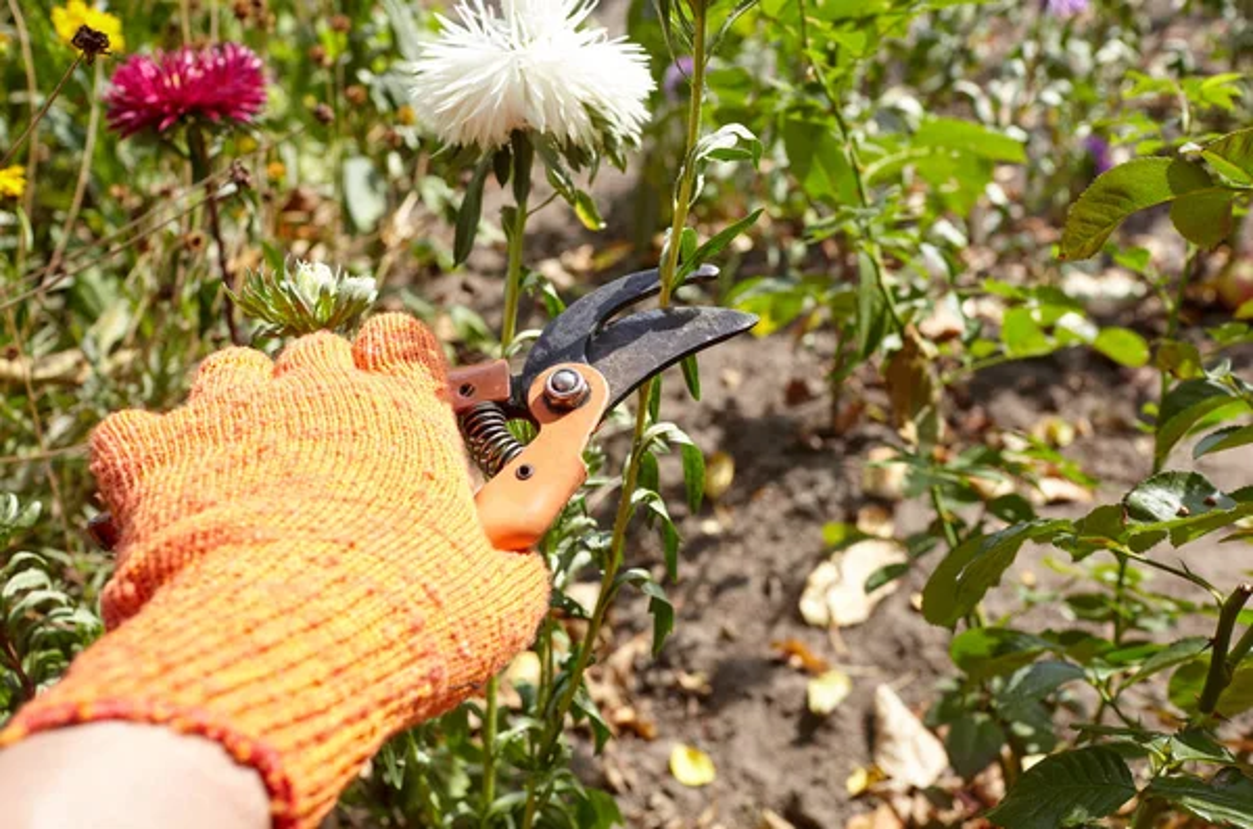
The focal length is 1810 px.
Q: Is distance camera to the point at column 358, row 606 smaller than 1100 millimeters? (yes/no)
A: Yes
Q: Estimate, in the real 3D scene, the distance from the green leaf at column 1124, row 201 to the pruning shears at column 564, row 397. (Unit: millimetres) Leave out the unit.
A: 178
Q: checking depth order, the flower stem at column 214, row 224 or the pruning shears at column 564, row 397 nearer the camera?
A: pruning shears
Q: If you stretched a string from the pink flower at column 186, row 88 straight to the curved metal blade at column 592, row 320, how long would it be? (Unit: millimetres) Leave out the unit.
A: 238
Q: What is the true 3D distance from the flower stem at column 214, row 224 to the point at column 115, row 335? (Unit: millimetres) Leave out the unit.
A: 237
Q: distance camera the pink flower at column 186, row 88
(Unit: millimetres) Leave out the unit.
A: 708
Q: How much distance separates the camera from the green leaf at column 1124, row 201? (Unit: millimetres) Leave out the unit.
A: 542
